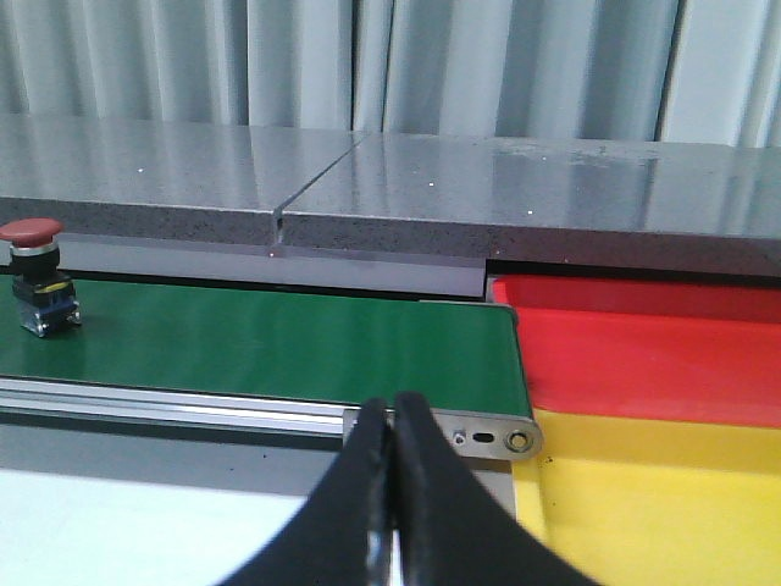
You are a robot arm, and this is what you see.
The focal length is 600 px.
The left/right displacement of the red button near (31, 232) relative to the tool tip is 239 mm left.
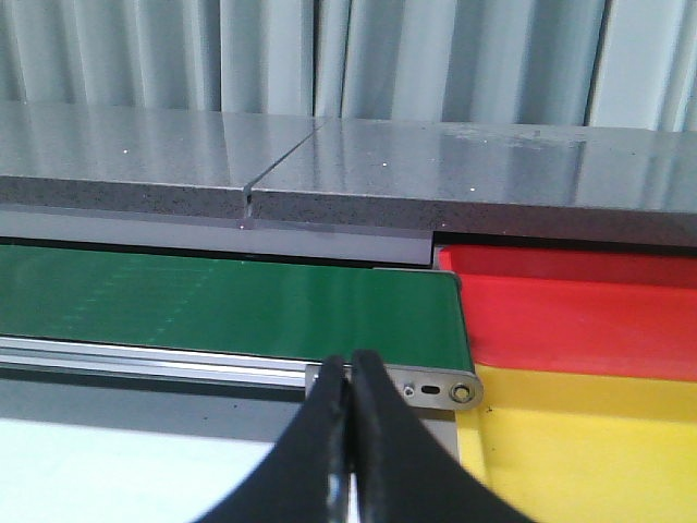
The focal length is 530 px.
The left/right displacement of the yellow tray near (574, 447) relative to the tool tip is 154 mm right.
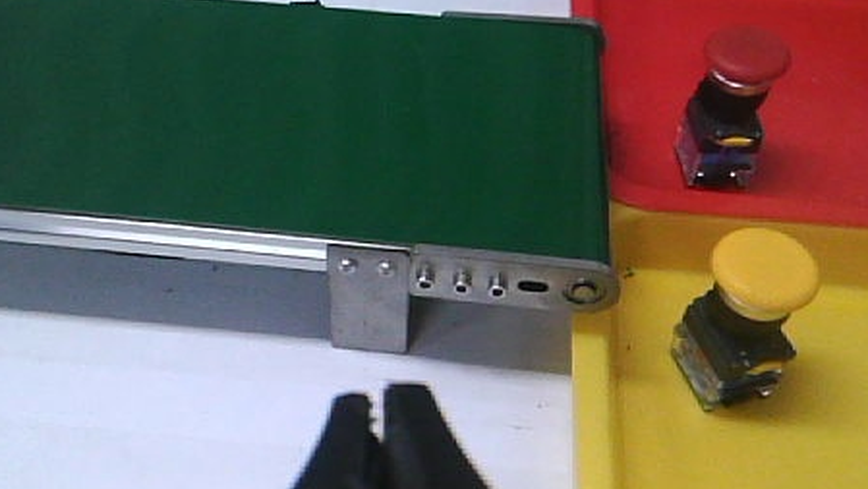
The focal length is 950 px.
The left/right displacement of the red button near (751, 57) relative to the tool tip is 165 mm right.
